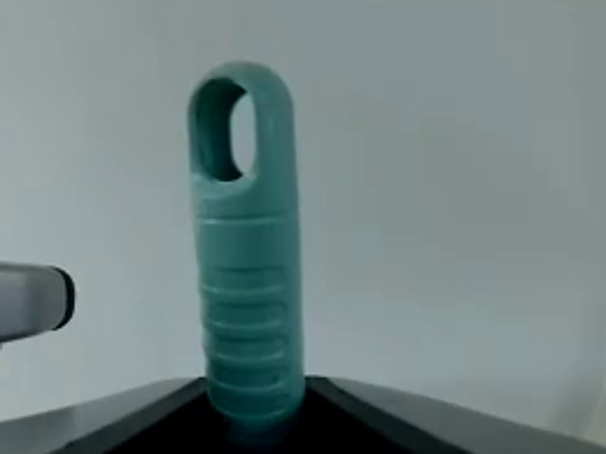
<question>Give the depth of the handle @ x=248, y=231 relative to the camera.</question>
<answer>Looks like 7.5 cm.</answer>
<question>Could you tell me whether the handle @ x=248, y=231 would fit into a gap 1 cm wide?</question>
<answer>no</answer>
